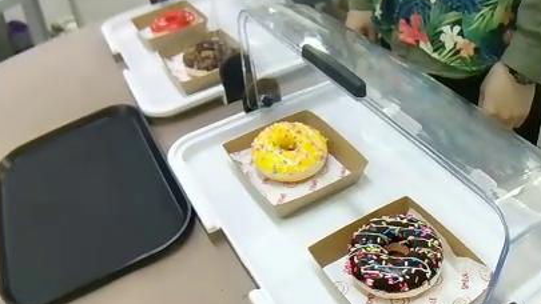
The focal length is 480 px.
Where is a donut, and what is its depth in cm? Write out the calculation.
Position in the image: (397, 251)
Edge pixels: (349, 256), (442, 256)
Span in pixels = 442 − 349 = 93 px
Physical span ≈ 9.1 cm
Depth = focal length × physical span / span in pixels = 480 × 9.1 / 93 = 47.0 cm
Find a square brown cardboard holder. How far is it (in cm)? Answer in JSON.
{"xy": [341, 148], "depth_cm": 60.8}
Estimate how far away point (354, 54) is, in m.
0.460
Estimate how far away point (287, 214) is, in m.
0.552
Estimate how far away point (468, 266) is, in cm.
46.6
